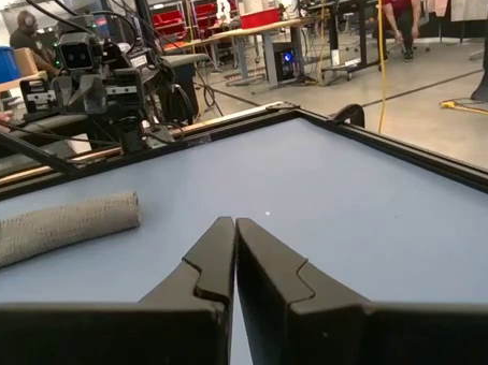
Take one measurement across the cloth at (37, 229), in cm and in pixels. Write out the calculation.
Actual size ≈ 5.3 cm
Edges: (33, 212), (43, 252)
Apparent size = √((43 - 33)² + (252 - 212)²) = 41 px
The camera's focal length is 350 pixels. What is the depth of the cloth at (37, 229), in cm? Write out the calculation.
Depth = focal length × actual size / apparent size = 350 × 5.3 / 41 = 45.2 cm
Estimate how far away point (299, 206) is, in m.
0.440
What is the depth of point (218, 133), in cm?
75.8
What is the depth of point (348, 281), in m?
0.303
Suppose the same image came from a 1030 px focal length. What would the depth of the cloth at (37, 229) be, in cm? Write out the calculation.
Depth = focal length × actual size / apparent size = 1030 × 5.3 / 41 = 133.1 cm
